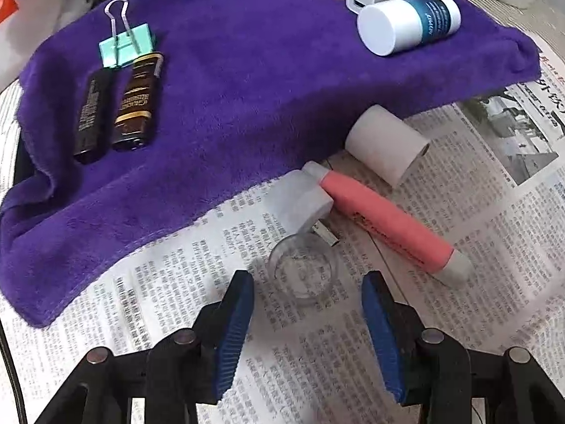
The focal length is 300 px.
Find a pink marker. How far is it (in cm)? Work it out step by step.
Pixel: (357, 202)
Edges: (376, 236), (397, 206)
Size in the image = sqrt((397 - 376)^2 + (236 - 206)^2) = 37 px
True size ≈ 1.6 cm
Depth = focal length * true size / size in the image = 300 * 1.6 / 37 = 13.0 cm
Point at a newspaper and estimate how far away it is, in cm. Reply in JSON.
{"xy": [524, 178], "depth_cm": 15.1}
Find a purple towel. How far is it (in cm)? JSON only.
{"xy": [269, 75], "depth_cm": 17.2}
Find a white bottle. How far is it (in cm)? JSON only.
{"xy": [398, 24], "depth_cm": 15.6}
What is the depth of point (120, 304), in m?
0.119
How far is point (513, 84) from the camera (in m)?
0.184
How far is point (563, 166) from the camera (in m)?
0.155
